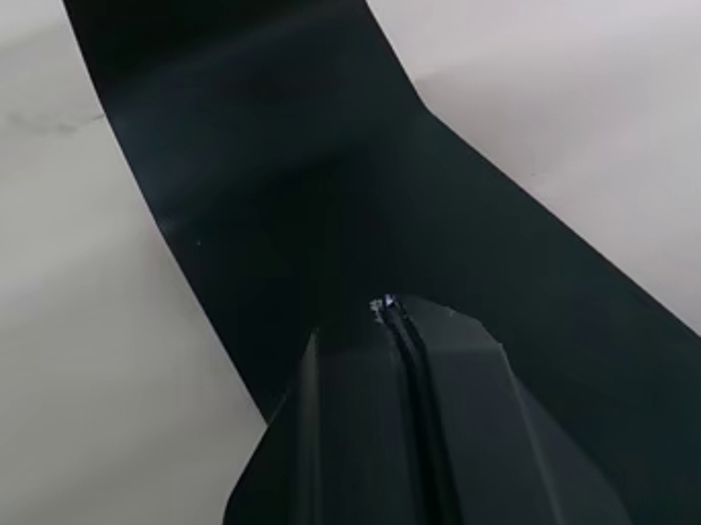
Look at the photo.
Can you estimate how far the surface at [395, 464] is from the surface at [334, 70] in cm? Leave out the unit. Answer: 9.6
Can you tell me whether the surface at [395, 464] or the surface at [334, 70] is closer to the camera? Answer: surface at [395, 464]
So how far away from us is the surface at [199, 205] in this picture in cm? Leave out the unit. Answer: 13.3
How far does the camera sit from the surface at [618, 129] in cm? Leave out the unit. Answer: 14.5
distance camera the surface at [330, 33]
In cm, please. Leave out the unit. Answer: 14.6
What's the 3D distance the surface at [330, 33] to the surface at [618, 129] in cm? Leave out the unit. Answer: 5.4
What's the camera depth reading for the surface at [17, 158] in cm? Leave out the unit. Answer: 15.2
What is the depth value of the surface at [266, 164] in cm? Leave out the unit. Answer: 13.6
